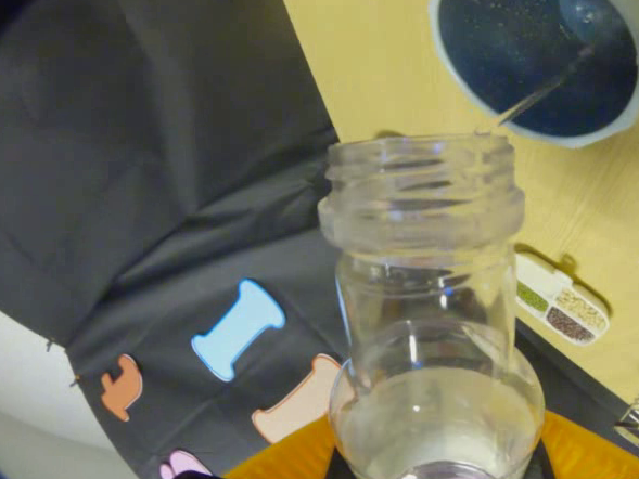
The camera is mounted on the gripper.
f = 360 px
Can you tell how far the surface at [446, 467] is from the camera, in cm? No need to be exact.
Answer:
Looks like 7 cm.
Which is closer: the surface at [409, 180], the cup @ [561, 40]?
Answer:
The surface at [409, 180] is closest.
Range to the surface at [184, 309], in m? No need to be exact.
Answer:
The depth is 1.07 m.
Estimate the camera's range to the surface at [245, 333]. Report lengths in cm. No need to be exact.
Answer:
Close to 92 cm.
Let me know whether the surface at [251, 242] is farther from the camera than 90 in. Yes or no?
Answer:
no
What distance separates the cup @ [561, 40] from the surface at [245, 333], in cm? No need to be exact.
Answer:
It's about 95 cm.
